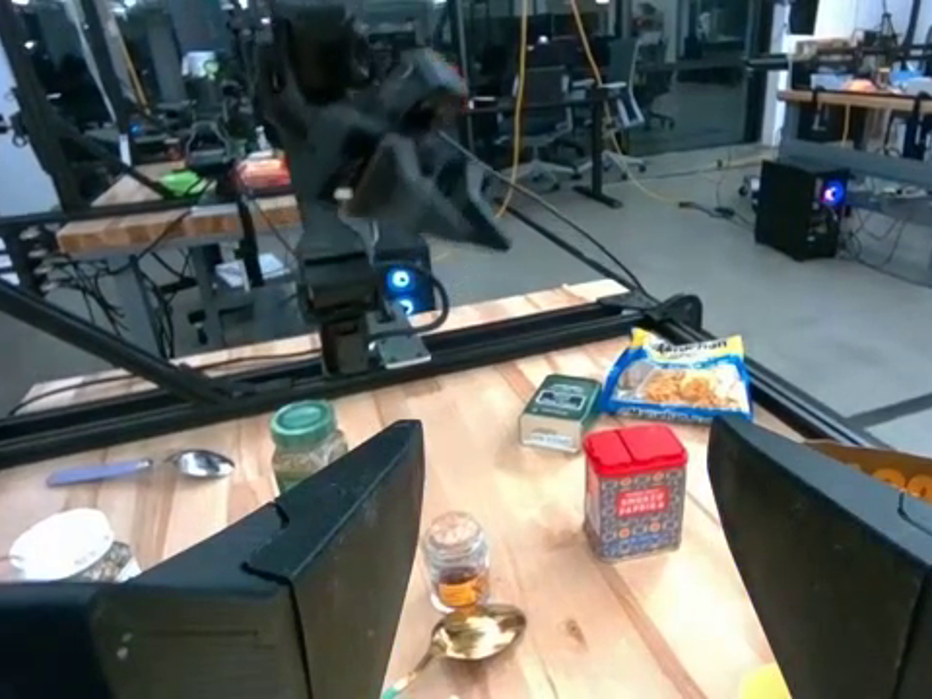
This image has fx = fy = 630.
For the fingers to line up with the red box near x=637, y=486, the hand should shift 6.7 cm to the right.
Measured sideways from the fingers, the position of the small amber jar near x=457, y=560 is 5.0 cm to the left.
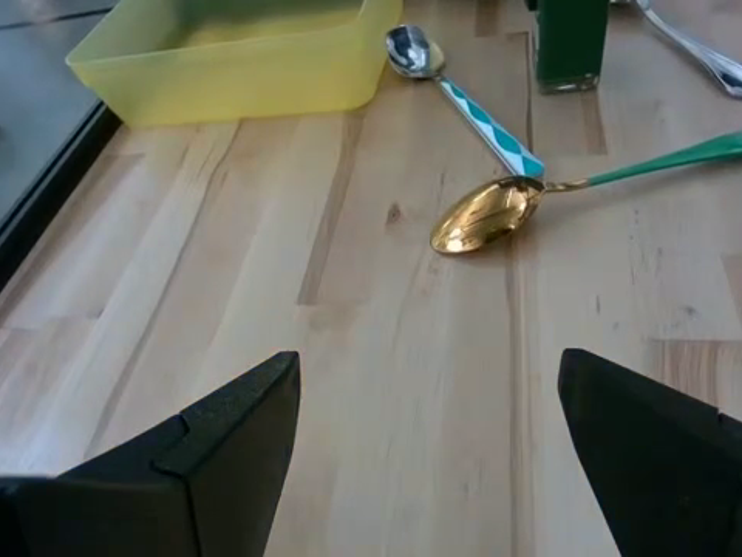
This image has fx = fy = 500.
For the fingers to line up with the teal patterned handle near x=466, y=99, the hand should shift 4.5 cm to the right.
